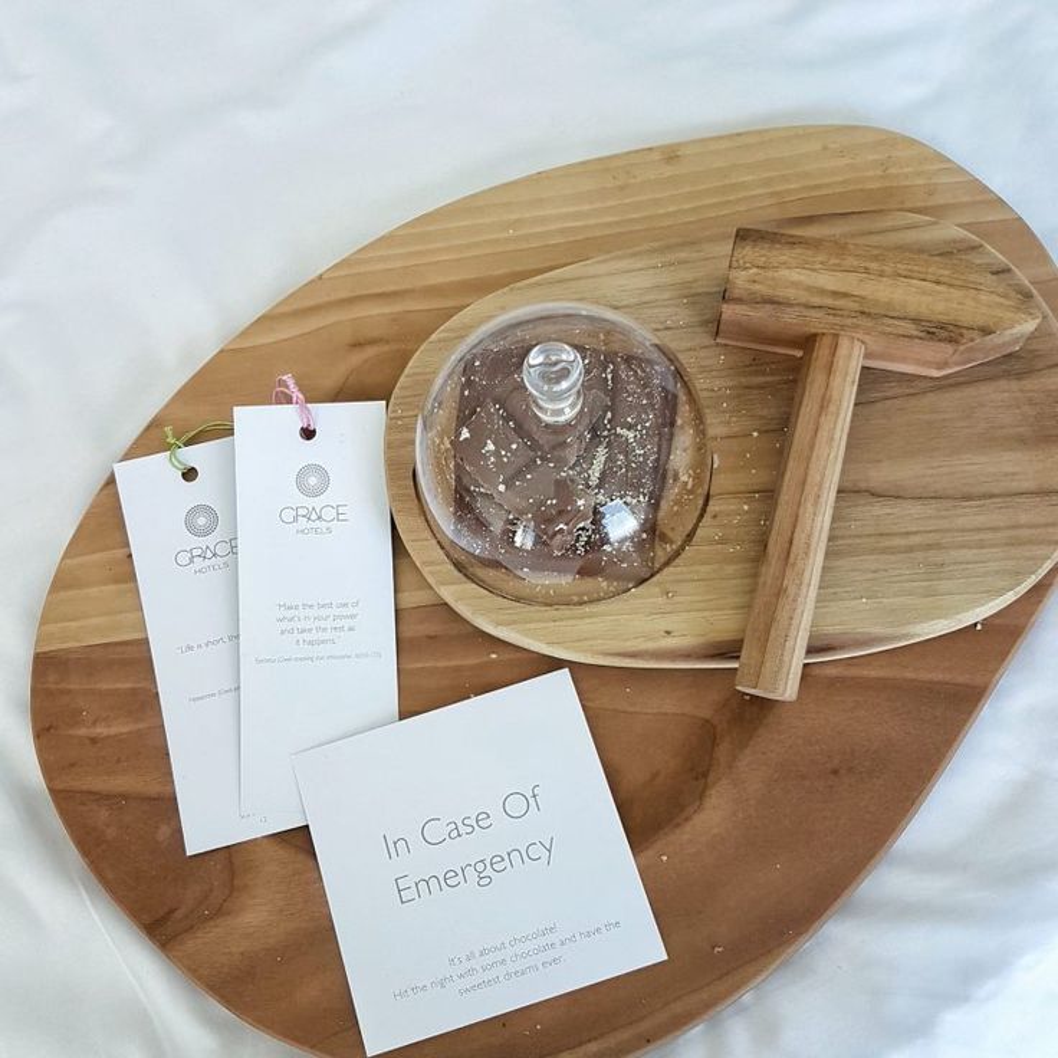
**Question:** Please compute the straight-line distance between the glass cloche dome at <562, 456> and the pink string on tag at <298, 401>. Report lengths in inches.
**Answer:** 4.1 in

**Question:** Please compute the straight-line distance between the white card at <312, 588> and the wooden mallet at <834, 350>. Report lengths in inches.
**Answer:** 8.1 in

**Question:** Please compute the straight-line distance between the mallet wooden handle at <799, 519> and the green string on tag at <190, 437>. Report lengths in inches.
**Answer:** 9.1 in

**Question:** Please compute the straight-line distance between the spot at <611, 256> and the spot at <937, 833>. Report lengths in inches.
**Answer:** 9.7 in

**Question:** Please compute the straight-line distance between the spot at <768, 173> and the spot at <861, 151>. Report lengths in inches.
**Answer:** 1.4 in

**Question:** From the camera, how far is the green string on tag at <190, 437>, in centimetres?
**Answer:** 70.0 cm

